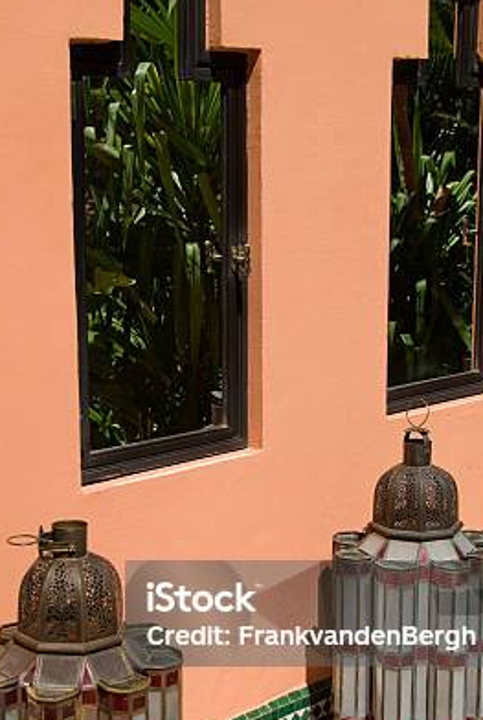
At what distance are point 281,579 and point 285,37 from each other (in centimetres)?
184

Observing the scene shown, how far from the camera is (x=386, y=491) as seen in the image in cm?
449

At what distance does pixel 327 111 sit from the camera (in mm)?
4568

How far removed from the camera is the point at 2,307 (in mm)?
3649

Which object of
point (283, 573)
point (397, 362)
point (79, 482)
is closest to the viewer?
point (79, 482)

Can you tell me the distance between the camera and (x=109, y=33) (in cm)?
379

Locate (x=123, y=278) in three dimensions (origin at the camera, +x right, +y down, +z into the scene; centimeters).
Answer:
(-42, -29, 470)

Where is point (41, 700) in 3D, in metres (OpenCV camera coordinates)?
(-0.50, 0.85, 3.27)

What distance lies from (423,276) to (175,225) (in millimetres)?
1490

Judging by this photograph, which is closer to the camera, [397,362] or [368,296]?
[368,296]

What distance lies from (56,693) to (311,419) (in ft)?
5.43

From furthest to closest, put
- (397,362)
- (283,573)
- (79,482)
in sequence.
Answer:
(397,362), (283,573), (79,482)

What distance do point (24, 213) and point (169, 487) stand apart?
3.32 ft

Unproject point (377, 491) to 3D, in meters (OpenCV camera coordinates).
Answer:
(0.47, 0.45, 4.56)

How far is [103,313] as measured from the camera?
16.2ft

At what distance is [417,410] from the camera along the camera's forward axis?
5120 mm

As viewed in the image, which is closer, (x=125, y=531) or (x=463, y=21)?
(x=125, y=531)

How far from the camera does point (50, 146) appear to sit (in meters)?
3.72

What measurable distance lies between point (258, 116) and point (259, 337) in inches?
28.2

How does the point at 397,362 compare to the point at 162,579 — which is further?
the point at 397,362

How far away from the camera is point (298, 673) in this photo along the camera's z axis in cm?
476

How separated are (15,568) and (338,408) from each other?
147cm

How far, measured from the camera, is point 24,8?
11.8 feet
